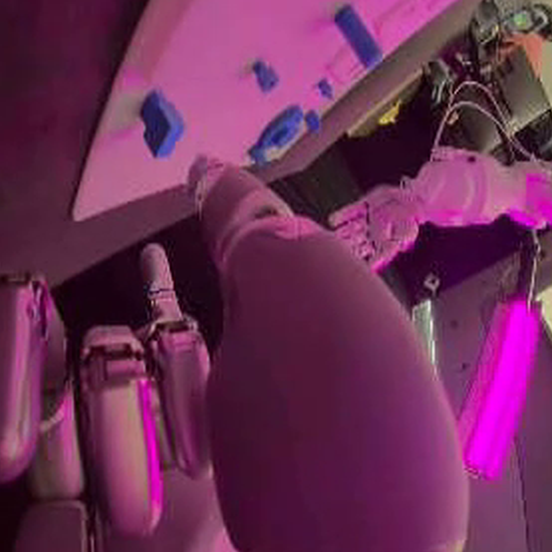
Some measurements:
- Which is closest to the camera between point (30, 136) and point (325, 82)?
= point (30, 136)
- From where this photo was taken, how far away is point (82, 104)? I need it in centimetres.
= 10.3
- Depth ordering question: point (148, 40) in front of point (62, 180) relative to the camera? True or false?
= True
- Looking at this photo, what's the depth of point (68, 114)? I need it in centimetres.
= 10.0
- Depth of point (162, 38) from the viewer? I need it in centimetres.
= 9.5
